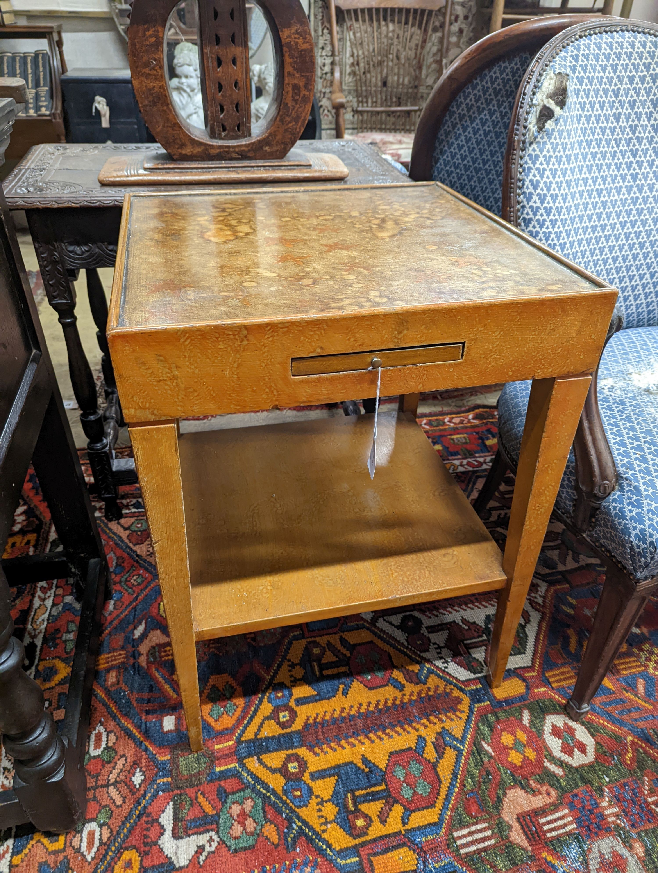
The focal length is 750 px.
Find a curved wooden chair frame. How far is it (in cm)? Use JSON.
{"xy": [591, 432], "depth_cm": 80.1}
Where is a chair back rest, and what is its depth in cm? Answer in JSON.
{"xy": [479, 111], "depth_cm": 110.3}
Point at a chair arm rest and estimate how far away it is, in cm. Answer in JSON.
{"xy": [592, 454], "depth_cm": 79.7}
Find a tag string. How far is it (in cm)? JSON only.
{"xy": [377, 412], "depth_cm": 76.4}
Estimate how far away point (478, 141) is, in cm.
112.8
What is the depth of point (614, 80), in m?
0.966
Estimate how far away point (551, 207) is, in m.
0.938
